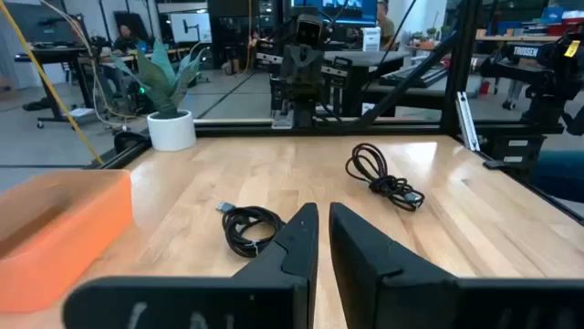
<question>Robot self-check: advance 9.1 cm in gripper direction; still short of the orange bin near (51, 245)?</question>
<answer>yes</answer>
<question>How much up or down, in tool terms, separates the jaws' aim from the orange bin?</question>
<answer>down 10.5 cm</answer>
<question>How far is the orange bin laterally from where the fingertips are?</question>
<answer>left 23.6 cm</answer>
